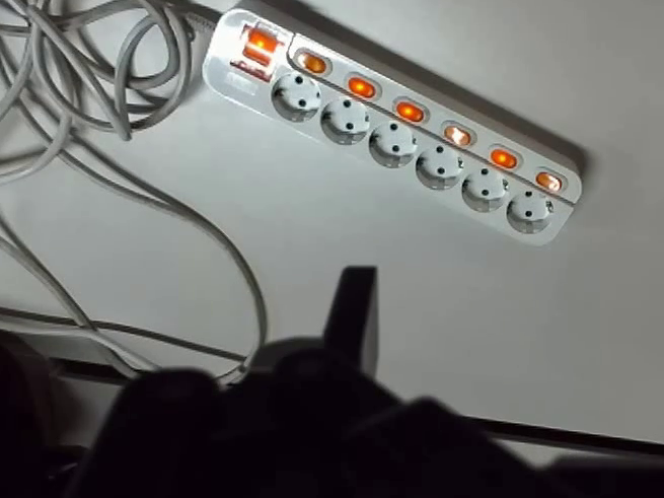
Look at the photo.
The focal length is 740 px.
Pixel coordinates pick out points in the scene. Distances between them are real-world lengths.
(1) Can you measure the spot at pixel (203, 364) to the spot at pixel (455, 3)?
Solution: 43.8 centimetres
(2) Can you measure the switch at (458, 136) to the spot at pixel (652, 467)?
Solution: 50.8 centimetres
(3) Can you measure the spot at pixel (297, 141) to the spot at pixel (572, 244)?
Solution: 26.0 centimetres
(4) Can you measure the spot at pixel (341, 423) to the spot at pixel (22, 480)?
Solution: 78.5 centimetres
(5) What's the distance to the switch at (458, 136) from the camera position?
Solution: 58.4 centimetres
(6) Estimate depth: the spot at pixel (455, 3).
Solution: 56.4 centimetres
